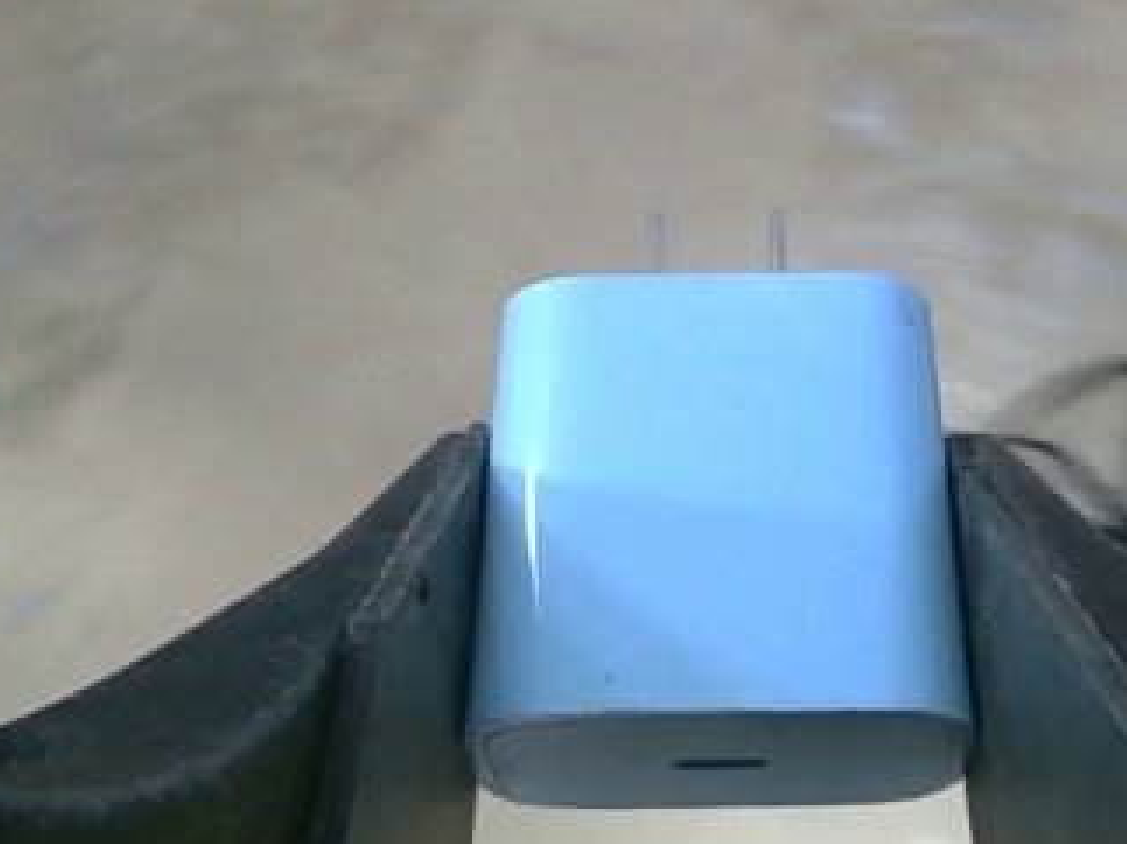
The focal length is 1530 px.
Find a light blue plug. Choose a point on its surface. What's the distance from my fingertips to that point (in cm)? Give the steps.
Where the fingertips would meet: pixel (726, 476), depth ≈ 14.8 cm
Light blue plug: pixel (722, 607), depth ≈ 12.2 cm
Forward = object depth − fingertip depth = 12.2 − 14.8 = -2.6 cm
Right of the fingertips ≈ 0.0 cm
Down from the fingertips ≈ 0.6 cm
Distance = √(forward² + right² + down²) = √((-2.6)² + 0.0² + 0.6²) = 2.7 cm
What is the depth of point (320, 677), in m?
0.086
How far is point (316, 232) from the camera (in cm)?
47.9
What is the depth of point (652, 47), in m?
0.457
